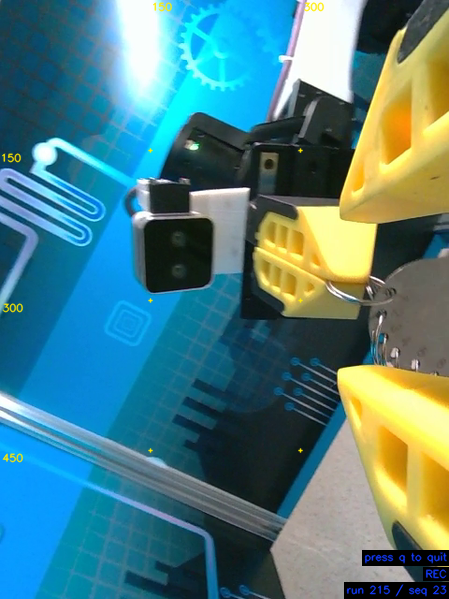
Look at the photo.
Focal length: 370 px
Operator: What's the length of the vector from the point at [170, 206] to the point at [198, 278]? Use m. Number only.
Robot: 0.043
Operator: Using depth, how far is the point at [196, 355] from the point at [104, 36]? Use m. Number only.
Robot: 0.621
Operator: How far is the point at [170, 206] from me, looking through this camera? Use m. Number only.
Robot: 0.199
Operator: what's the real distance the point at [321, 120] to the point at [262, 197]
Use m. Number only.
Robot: 0.133
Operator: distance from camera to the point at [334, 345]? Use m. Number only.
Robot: 0.776
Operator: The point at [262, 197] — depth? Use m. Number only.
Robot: 0.179
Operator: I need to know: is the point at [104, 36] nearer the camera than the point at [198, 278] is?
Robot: no
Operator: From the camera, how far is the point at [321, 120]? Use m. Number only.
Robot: 0.268
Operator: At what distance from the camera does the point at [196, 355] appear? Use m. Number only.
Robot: 0.748
